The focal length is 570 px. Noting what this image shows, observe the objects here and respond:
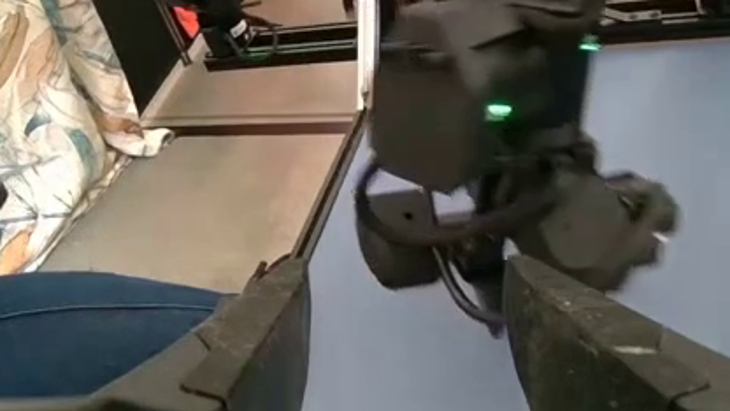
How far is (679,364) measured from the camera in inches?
2.60

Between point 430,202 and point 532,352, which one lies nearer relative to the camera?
point 532,352

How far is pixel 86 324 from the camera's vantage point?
2.166 feet

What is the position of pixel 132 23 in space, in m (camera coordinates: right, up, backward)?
(-0.985, 0.769, -2.375)

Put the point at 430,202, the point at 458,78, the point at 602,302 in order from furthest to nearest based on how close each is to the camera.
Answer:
the point at 430,202 → the point at 458,78 → the point at 602,302

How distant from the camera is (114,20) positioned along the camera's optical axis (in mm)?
2263

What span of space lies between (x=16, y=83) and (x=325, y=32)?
55.25 inches

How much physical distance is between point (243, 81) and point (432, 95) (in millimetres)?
2441

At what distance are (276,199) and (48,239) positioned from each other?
77.3 cm

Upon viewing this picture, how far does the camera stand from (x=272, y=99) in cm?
237.0

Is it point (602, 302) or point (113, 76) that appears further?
point (113, 76)

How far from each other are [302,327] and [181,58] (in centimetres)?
296.1

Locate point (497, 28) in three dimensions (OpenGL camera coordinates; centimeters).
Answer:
(5.4, 7.2, -23.4)

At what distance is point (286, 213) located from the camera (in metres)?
1.80

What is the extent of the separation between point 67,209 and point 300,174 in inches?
31.46

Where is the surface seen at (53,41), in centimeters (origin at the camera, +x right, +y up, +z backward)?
(-101.7, 53.5, -182.1)

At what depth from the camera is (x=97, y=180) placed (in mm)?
2014

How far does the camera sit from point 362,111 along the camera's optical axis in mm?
657

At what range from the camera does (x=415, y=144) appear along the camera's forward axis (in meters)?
0.24

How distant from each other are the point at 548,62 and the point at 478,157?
0.07 m

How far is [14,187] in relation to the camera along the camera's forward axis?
1750 mm

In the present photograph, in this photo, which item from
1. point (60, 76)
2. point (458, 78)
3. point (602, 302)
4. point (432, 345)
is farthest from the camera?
point (60, 76)

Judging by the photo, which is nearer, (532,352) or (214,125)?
(532,352)
